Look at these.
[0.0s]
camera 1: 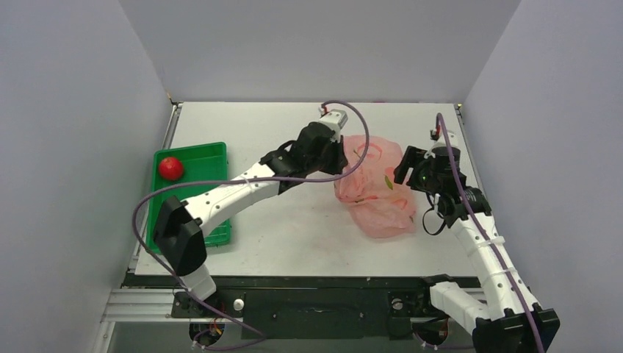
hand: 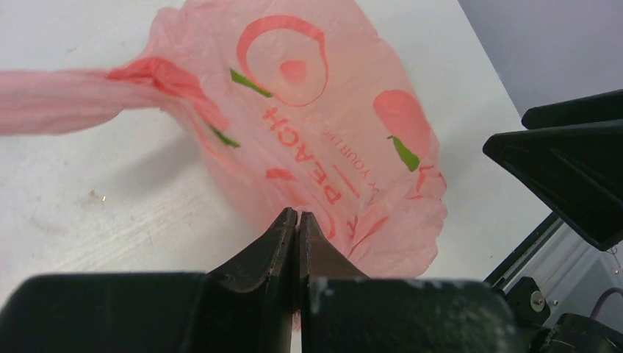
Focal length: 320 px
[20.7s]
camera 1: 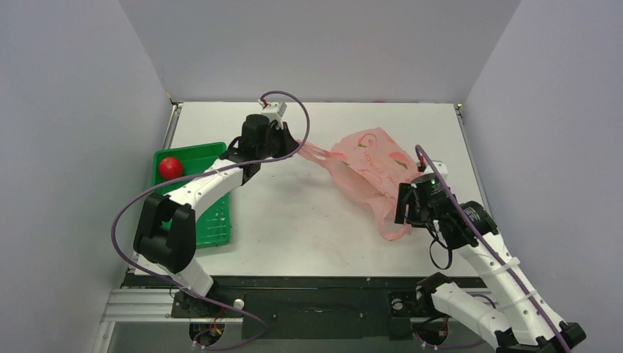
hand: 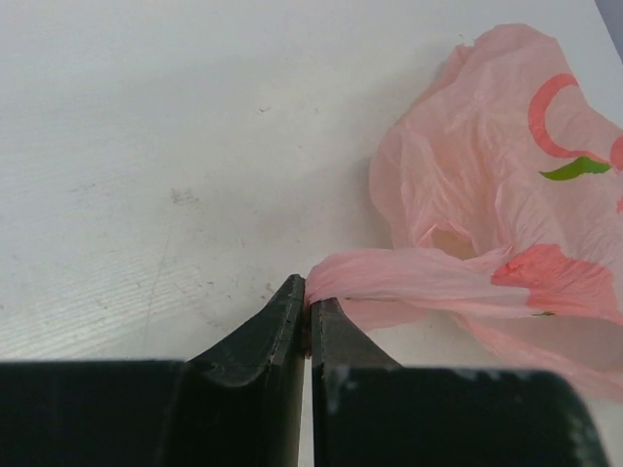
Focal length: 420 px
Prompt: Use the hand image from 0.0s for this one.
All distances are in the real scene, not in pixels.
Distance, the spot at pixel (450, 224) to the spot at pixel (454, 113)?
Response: Approximately 16.6 centimeters.

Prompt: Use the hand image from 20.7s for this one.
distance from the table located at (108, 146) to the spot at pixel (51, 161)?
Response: Approximately 3.8 centimeters.

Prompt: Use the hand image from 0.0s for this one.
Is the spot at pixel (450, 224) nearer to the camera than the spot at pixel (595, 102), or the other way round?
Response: The spot at pixel (595, 102).

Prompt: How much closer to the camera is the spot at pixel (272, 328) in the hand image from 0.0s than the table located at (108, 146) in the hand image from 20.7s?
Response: 23.4 centimeters.

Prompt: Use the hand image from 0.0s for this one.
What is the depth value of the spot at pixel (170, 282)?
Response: Approximately 3.3 centimeters.

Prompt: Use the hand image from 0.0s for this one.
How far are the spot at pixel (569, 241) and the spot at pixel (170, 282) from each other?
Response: Approximately 67.0 centimeters.

